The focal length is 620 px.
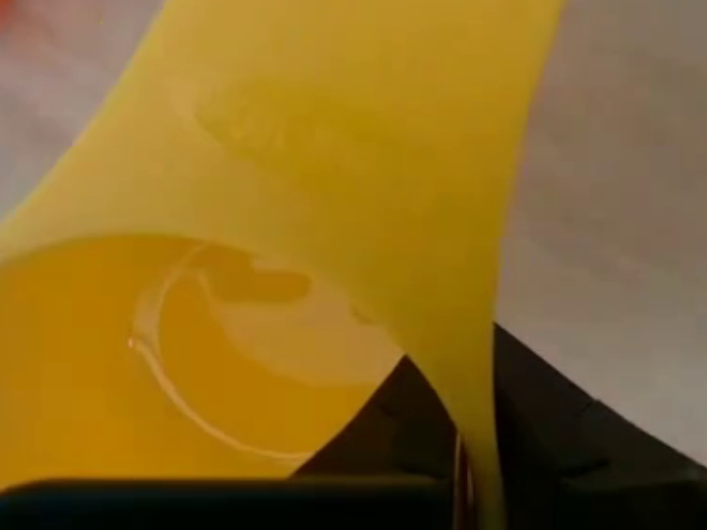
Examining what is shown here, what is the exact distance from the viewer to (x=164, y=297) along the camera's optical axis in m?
0.129

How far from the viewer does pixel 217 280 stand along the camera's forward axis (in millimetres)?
129

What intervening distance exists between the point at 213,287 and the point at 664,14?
0.345ft

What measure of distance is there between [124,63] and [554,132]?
12.2 centimetres

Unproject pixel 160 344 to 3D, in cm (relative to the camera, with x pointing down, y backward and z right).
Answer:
(1.6, -13.1, -3.9)

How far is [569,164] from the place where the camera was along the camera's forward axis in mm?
129

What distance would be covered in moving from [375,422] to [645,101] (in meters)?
0.091

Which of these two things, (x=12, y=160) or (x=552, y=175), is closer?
(x=552, y=175)

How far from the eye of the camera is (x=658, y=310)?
0.128m

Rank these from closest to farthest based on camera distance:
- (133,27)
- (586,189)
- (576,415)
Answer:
(576,415)
(586,189)
(133,27)

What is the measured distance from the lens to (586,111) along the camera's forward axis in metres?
0.125

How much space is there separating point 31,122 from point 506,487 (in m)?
0.188

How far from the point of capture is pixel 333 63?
9.9cm

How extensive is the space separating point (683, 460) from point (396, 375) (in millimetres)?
37

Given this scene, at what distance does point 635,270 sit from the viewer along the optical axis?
128 millimetres

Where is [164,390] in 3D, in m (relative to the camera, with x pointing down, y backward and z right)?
(0.026, -0.131, -0.039)

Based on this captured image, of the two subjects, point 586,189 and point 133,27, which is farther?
point 133,27

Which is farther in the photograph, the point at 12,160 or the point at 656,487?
the point at 12,160

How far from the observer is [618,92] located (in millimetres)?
121

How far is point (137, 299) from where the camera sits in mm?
127

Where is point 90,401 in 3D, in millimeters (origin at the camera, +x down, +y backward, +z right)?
(26, -124, -50)

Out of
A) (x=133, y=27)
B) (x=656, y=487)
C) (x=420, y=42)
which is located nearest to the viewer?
(x=656, y=487)
